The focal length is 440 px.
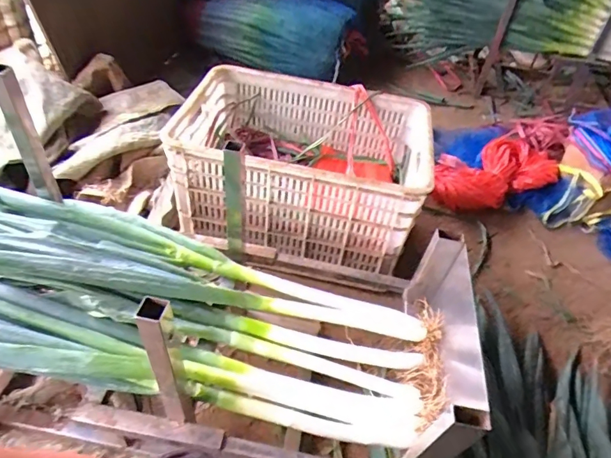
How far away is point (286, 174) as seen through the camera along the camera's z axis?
0.803m

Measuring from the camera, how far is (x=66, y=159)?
1.071 meters

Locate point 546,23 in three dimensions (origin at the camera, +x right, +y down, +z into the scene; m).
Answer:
(0.803, -0.686, 1.462)

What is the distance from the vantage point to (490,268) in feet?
3.486

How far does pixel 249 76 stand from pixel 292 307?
1.919 ft

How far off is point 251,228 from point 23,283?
43.1 cm

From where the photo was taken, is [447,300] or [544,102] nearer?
[447,300]

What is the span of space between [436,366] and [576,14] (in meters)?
1.410

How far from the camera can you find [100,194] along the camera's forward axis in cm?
104.6

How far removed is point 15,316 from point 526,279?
1031mm

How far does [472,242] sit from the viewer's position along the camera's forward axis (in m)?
1.112

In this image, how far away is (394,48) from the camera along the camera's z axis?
1.707 meters

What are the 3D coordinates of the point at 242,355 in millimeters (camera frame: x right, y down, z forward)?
(-93, 187, 645)

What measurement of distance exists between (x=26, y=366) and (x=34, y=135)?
371 millimetres

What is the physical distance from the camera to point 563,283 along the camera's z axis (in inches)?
40.98

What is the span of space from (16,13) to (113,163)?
0.684m

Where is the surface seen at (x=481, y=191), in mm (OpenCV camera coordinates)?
(472, -100, 1175)

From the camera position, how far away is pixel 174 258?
0.730 meters

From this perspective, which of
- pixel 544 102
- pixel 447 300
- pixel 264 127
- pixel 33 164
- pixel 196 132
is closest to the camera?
pixel 447 300

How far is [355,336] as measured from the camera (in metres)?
0.690

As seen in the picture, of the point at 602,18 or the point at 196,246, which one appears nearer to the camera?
the point at 196,246

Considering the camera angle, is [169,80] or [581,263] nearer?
[581,263]

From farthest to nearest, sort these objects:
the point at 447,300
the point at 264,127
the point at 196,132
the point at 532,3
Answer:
the point at 532,3
the point at 264,127
the point at 196,132
the point at 447,300
